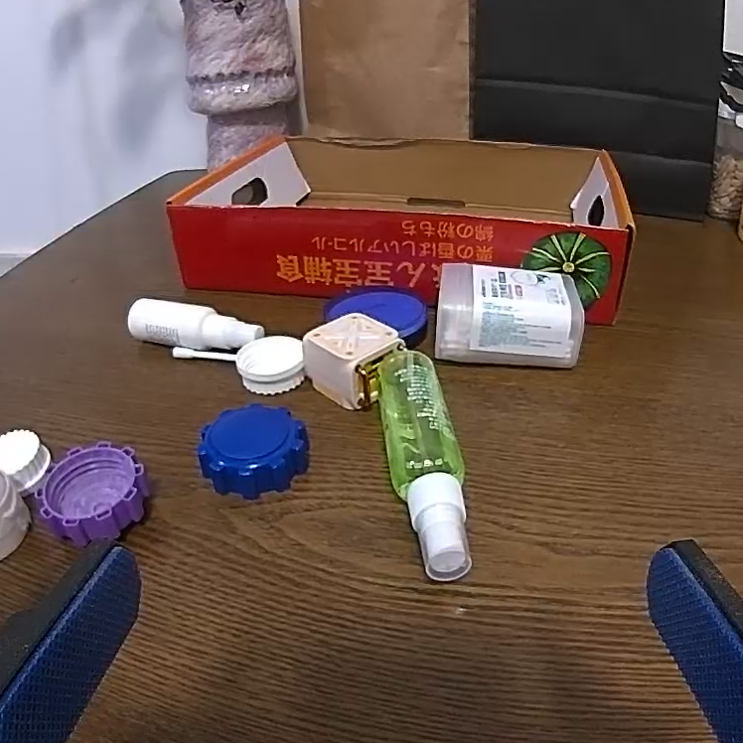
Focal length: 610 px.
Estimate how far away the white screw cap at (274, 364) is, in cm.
35.0
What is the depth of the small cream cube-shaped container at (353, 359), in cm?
33.2
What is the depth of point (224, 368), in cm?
36.0
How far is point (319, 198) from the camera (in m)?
0.616
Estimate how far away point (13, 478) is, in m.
0.260
